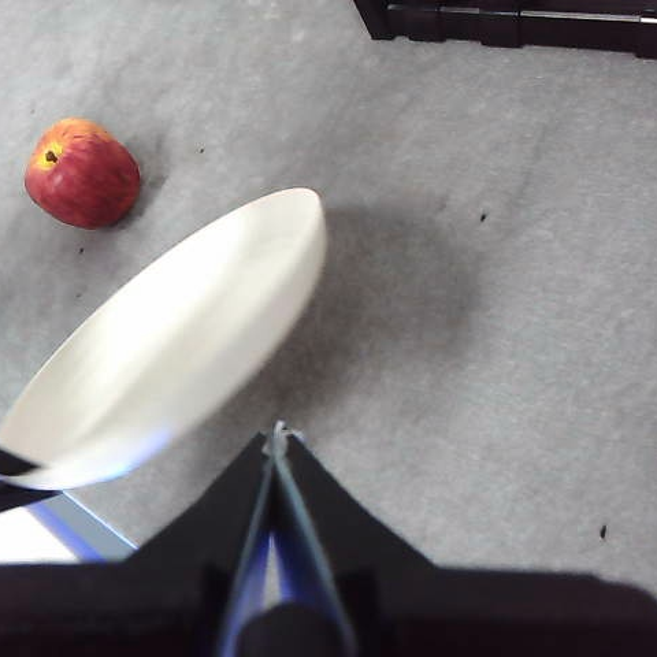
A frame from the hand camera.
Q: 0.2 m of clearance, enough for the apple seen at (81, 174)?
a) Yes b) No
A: a
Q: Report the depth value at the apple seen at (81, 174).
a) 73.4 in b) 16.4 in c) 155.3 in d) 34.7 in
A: b
